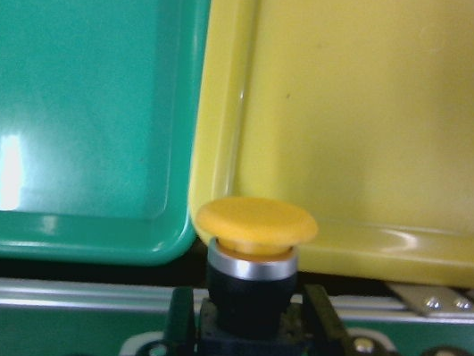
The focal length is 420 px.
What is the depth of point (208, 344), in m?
0.126
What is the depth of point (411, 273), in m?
0.225
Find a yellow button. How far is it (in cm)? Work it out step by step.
Position in the image: (249, 225)
Endpoints: (197, 222), (317, 231)
Size in pixels = sqrt((317 - 197)^2 + (231 - 222)^2) = 120 px
Physical size ≈ 4.0 cm
Distance = focal length * physical size / size in pixels = 420 * 4.0 / 120 = 14.0 cm
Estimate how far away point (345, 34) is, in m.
0.242
